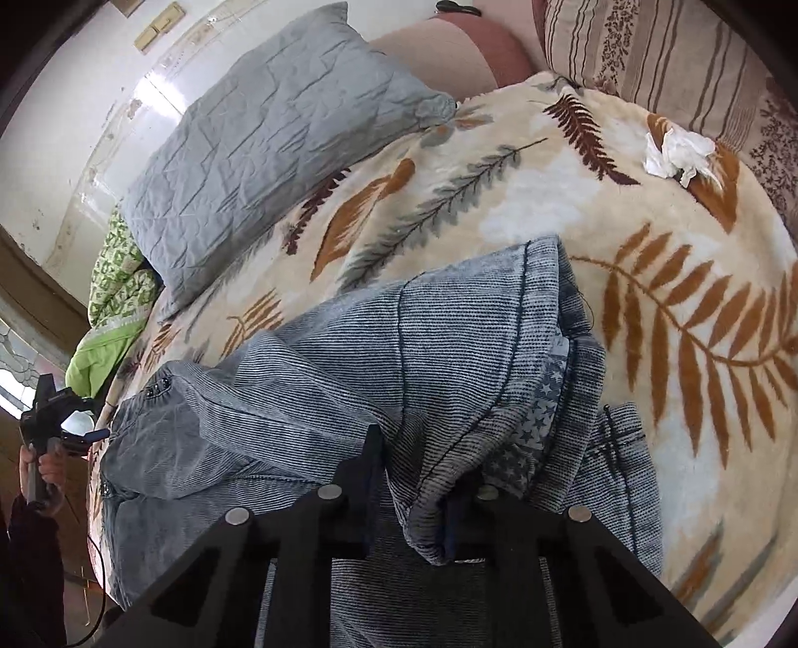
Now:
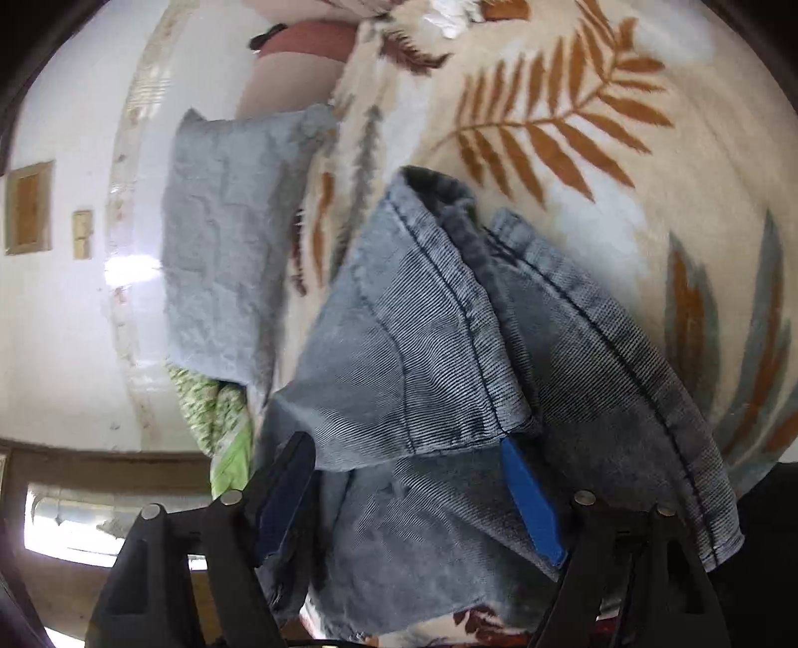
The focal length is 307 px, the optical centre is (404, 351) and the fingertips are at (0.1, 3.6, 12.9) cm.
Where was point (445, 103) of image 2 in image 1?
[607, 222]
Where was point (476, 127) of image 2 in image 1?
[635, 283]
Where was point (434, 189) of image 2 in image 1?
[563, 300]
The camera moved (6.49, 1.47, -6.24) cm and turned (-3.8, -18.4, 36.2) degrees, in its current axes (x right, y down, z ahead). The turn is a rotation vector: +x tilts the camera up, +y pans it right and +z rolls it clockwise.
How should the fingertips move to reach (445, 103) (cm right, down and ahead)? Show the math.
Match in image 1: (607, 222)
Lens distortion: too large to triangulate
Estimated depth ≈ 17.0 cm
Right of the camera ≈ 3.0 cm
Down from the camera ≈ -18.3 cm
Offset = (right, down, depth) − fingertips = (3.0, -18.3, 17.0) − (0.1, 3.6, 12.9) = (2.9, -21.9, 4.1) cm
If I closed now, would that point be between the fingertips? no
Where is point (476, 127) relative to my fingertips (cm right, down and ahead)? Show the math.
Match in image 1: (635, 283)
Lens distortion: too large to triangulate
Estimated depth ≈ 14.8 cm
Right of the camera ≈ 4.4 cm
Down from the camera ≈ -13.8 cm
Offset = (right, down, depth) − fingertips = (4.4, -13.8, 14.8) − (0.1, 3.6, 12.9) = (4.3, -17.4, 1.9) cm
If I closed now, would that point be between the fingertips? no
